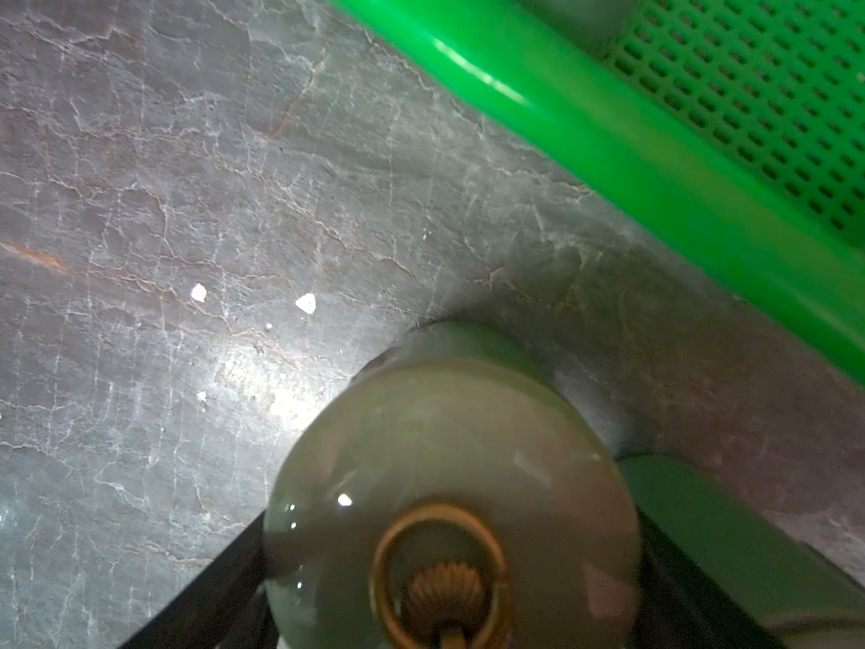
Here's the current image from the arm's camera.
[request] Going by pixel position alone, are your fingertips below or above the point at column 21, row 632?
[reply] Above.
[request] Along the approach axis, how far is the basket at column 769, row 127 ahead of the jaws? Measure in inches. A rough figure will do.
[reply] Approx. 4 inches.
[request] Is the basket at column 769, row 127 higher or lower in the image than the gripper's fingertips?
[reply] Higher.
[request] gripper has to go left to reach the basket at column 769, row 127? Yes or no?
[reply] no
